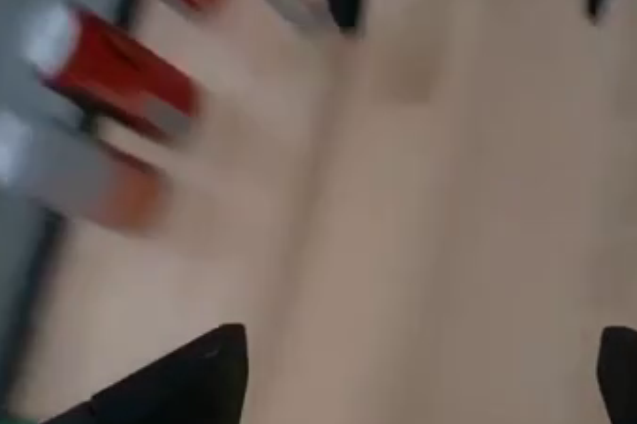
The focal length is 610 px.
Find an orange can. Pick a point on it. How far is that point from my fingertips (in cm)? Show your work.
Where the fingertips would meet: pixel (430, 357), depth ≈ 11.0 cm
Orange can: pixel (95, 65), depth ≈ 42.4 cm
Ahead = object depth - fingertip depth = 42.4 - 11.0 = 31.4 cm
Right of the fingertips ≈ -20.5 cm
Down from the fingertips ≈ -14.9 cm
Straight-line distance = √(ahead² + right² + down²) = √(31.4² + (-20.5)² + (-14.9)²) = 40.4 cm
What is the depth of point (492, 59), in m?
0.337
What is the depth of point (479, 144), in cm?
32.7
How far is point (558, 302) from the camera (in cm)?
28.6
